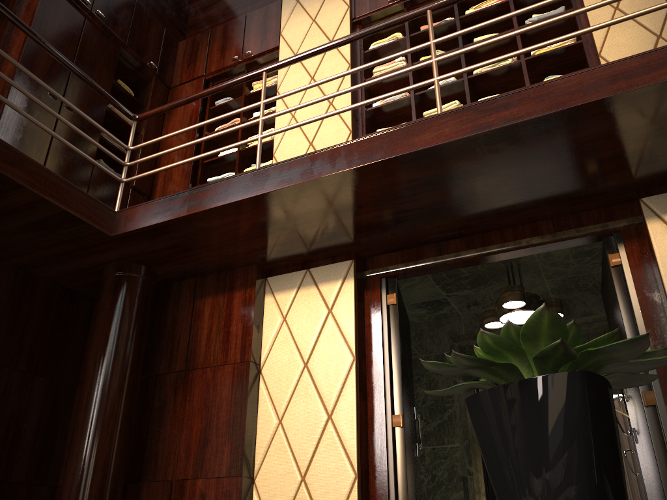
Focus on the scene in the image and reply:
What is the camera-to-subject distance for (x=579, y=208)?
296 cm

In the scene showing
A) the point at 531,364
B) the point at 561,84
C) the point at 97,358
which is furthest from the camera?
the point at 97,358

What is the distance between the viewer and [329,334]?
3.20 meters

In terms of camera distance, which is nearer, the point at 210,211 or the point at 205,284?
the point at 210,211

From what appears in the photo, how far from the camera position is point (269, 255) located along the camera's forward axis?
135 inches

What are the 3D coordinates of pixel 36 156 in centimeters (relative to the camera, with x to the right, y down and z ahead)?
(-186, -59, 362)

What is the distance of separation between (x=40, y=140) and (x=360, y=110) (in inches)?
82.2

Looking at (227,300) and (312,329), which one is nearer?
(312,329)

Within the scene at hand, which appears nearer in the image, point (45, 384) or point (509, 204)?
point (509, 204)

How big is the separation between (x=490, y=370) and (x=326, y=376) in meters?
2.59

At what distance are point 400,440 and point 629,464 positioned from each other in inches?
79.6

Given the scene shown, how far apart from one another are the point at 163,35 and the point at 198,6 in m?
1.14

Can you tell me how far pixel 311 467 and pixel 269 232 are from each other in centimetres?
125

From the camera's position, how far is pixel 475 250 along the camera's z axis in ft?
10.3

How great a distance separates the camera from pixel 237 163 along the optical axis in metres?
4.31

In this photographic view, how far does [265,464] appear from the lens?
10.00 ft

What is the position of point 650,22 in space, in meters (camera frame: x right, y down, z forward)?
(1.71, -1.23, 3.12)

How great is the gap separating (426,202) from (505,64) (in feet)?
4.41

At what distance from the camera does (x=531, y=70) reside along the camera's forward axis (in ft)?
11.9

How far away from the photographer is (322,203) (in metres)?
2.91

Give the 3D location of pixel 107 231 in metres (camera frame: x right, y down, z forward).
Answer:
(-1.26, -0.10, 3.21)

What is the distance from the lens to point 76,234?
3.20 meters

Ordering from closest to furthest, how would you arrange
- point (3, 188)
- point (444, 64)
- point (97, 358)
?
point (3, 188) → point (97, 358) → point (444, 64)
